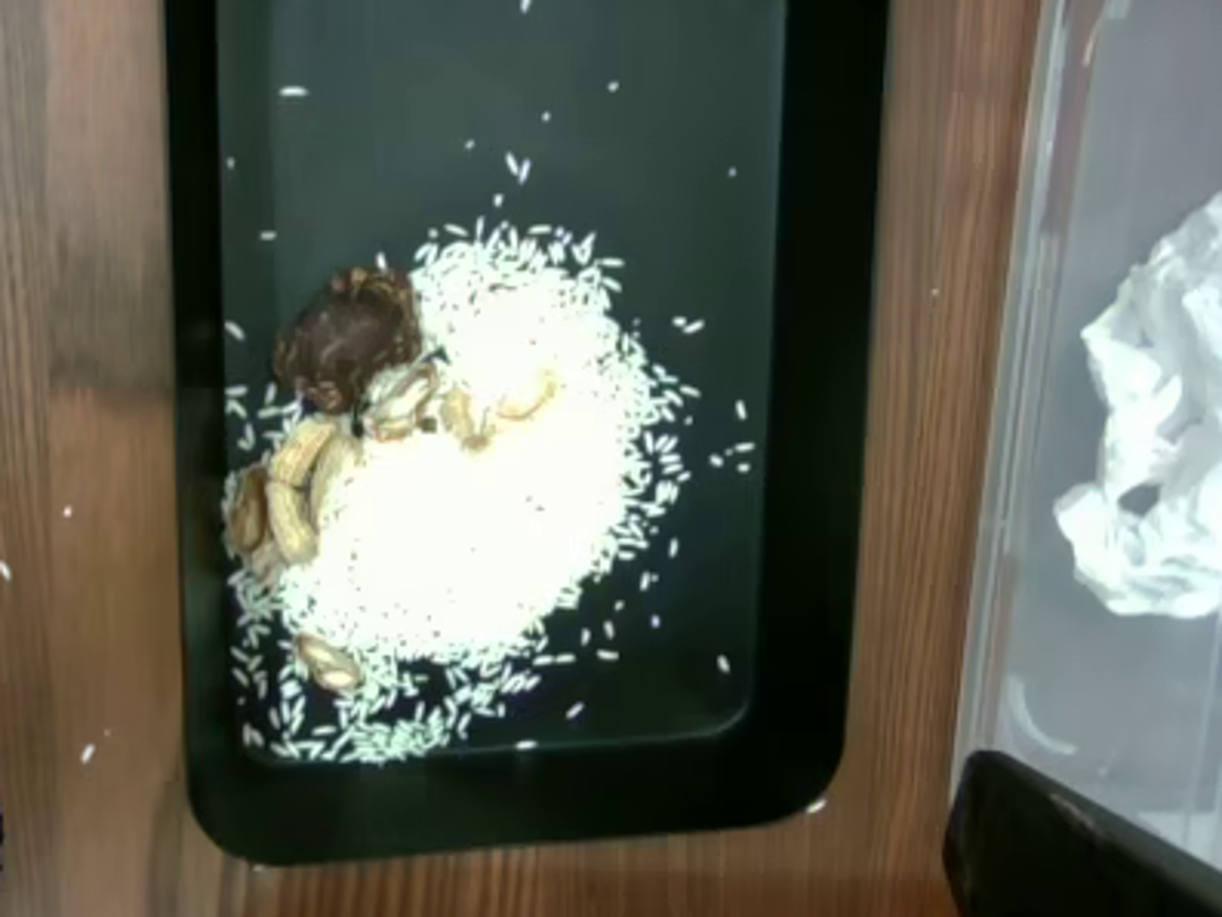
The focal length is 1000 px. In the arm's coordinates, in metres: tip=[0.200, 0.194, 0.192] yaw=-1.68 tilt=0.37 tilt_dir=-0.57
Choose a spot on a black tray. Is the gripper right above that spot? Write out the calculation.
Black tray: pixel (503, 801)
Going straight down, the gripper lands at: (352, 483)
Error right in the picture ≈ 0.045 m
Error up in the picture ≈ -0.103 m
Picture right, in the arm's axes = (cos(yaw), sin(yaw)) = (cos(-1.68), sin(-1.68)) = (-0.109, -0.994)
Picture up, in the arm's axes = (-sin(yaw), cos(yaw)) = (0.994, -0.109)
Move = error right × picture right + error up × picture up = 0.045 × (-0.109, -0.994) + (-0.103) × (0.994, -0.109) = (-0.107, -0.034) m
Goal = tip + move = (0.200, 0.194) + (-0.107, -0.034) = (0.093, 0.160) m
Length of the move = √((-0.107)² + (-0.034)²) = 0.112 m
Lined up (within 0.02 m)? 0.112 ≥ 0.02, so no
